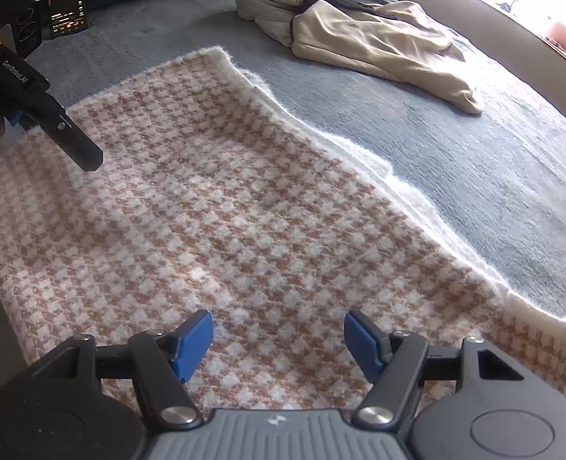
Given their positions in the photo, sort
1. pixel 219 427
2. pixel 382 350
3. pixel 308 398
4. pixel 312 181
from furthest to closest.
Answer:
1. pixel 312 181
2. pixel 308 398
3. pixel 382 350
4. pixel 219 427

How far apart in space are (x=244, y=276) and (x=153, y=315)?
0.063 metres

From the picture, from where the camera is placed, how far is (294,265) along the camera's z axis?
0.695 feet

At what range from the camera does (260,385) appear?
17.7cm

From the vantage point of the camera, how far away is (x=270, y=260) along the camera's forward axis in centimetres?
21.4

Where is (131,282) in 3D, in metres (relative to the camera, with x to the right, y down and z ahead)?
(-0.101, 0.034, 0.205)

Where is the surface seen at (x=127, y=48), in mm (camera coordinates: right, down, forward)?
(-276, -330, 492)

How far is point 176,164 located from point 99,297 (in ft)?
0.407

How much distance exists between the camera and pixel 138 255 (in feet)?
0.711

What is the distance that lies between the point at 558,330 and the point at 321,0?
603mm

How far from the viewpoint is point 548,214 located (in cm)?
38.8

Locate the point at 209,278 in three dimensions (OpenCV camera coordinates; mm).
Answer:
(-47, 31, 208)

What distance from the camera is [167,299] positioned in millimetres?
198

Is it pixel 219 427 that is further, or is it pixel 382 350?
pixel 382 350

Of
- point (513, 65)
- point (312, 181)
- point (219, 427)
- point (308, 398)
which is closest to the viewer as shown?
point (219, 427)

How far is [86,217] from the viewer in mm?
232

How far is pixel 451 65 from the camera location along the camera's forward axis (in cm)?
58.3

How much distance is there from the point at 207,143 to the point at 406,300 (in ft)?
0.657

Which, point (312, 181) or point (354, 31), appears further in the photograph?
point (354, 31)

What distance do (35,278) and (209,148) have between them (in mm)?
177

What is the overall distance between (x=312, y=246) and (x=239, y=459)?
17.1 cm

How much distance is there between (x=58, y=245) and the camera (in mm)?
219
